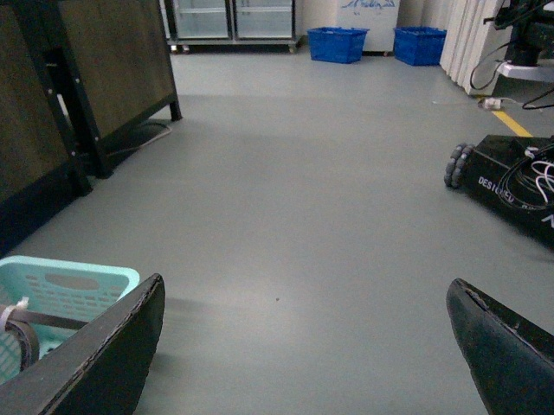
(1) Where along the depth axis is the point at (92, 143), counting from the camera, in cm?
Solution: It's 127.1 cm away.
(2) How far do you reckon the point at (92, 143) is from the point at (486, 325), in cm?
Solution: My estimate is 142.7 cm.
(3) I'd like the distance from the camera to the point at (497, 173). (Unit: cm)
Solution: Estimated at 100.3 cm.
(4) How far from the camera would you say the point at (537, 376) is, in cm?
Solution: The depth is 6.9 cm.
